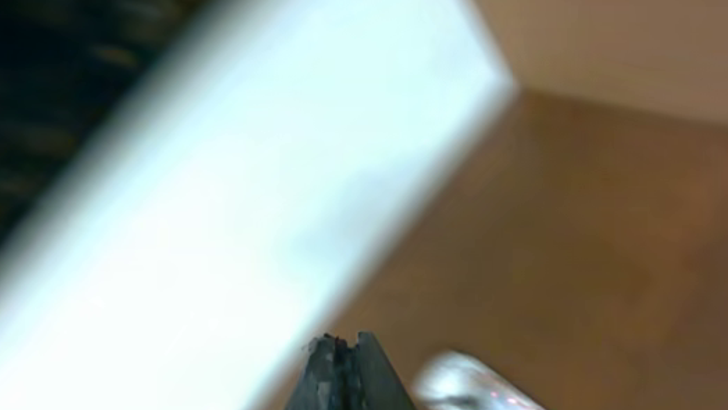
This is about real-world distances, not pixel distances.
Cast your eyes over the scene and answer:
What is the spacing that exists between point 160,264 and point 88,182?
0.395 feet

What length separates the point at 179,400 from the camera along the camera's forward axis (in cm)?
57.4

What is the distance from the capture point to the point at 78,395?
495 millimetres

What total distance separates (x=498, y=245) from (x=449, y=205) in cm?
11.5

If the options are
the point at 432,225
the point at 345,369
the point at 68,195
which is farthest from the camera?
the point at 432,225

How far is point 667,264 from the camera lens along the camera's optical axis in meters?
0.507

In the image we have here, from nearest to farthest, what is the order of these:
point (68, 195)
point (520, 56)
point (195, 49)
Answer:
1. point (68, 195)
2. point (195, 49)
3. point (520, 56)

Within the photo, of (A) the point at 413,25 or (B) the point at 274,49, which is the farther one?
(A) the point at 413,25

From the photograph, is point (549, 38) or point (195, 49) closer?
point (195, 49)

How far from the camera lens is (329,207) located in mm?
605

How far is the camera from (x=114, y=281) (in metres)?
0.478

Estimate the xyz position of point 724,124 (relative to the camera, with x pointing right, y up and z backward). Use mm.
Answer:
(403, 90, -533)

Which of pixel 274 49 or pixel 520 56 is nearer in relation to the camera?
pixel 274 49

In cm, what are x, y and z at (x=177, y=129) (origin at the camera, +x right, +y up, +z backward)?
(-19.9, 8.0, -46.6)

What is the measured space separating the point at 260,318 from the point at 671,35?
0.567 metres

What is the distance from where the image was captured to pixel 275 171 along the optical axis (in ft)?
1.784

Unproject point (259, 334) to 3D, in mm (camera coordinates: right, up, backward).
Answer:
(-145, -178, -609)

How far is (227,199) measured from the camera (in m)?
0.520

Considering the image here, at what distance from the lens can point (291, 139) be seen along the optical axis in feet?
1.774

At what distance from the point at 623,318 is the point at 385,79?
388 mm

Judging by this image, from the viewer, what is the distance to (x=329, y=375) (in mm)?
78

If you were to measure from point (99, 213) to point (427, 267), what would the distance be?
1.451 ft

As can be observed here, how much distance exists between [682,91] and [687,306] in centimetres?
23.4
